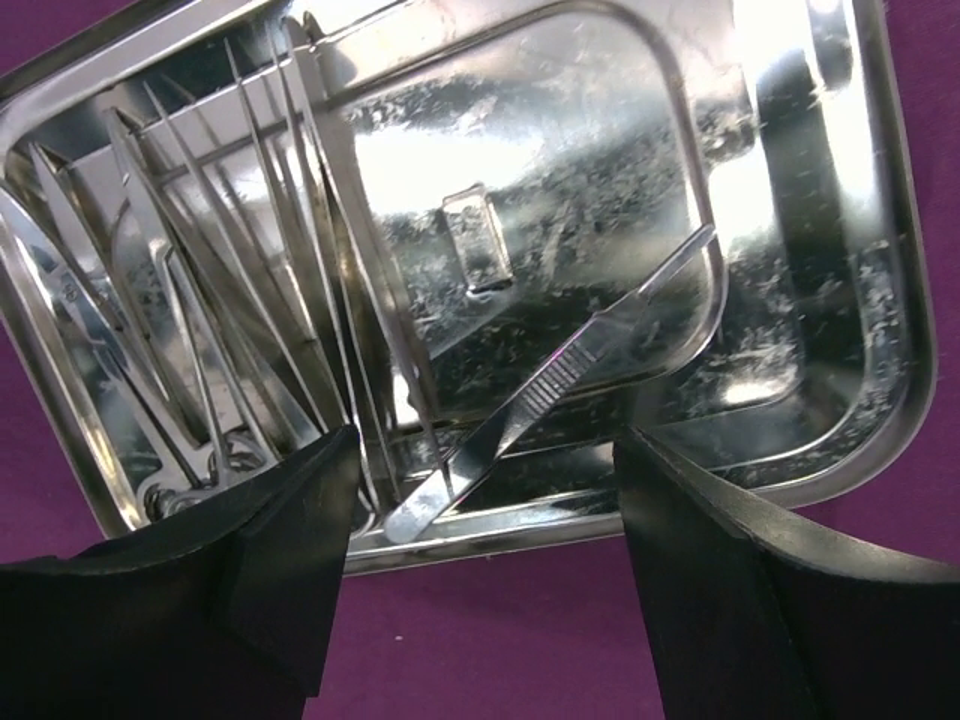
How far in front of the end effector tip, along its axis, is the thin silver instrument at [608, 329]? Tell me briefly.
2.2 centimeters ahead.

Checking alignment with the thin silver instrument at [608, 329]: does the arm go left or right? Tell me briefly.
Right, I think.

